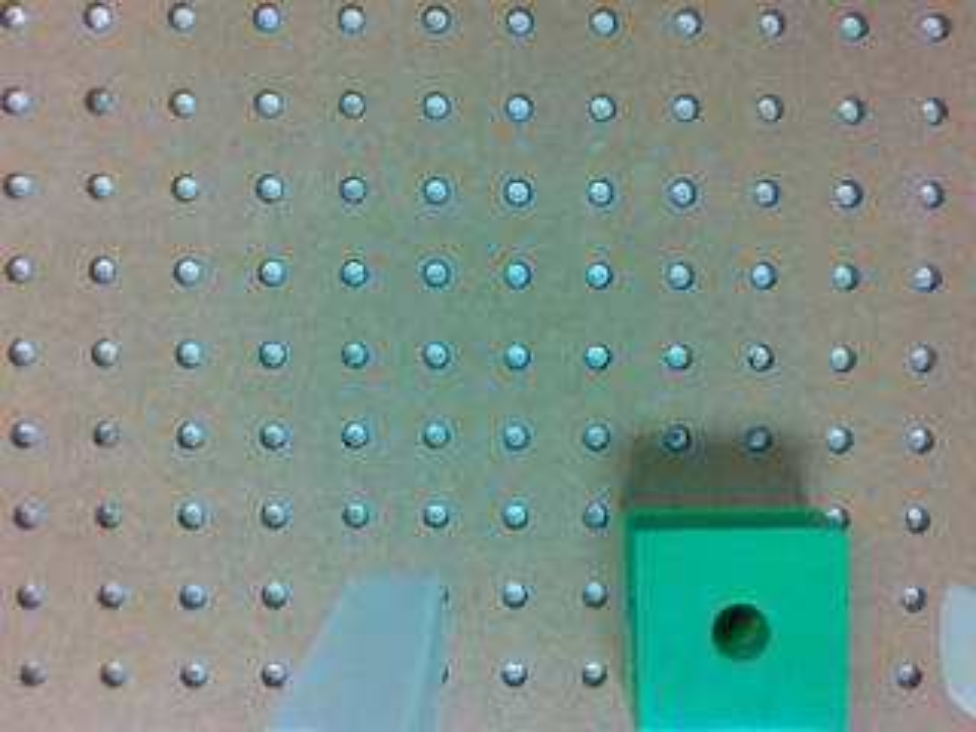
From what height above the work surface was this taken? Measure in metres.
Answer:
The lens's height over the work surface is 0.291m.
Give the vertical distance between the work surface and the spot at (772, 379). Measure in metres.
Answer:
Measured up from the work surface, the spot at (772, 379) is at 0.000m.
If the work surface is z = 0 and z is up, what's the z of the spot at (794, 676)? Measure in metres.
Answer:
Relative to the work surface, the height of the spot at (794, 676) is 0.031m.
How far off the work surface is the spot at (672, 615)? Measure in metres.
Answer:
Measured up from the work surface, the spot at (672, 615) is at 0.031m.
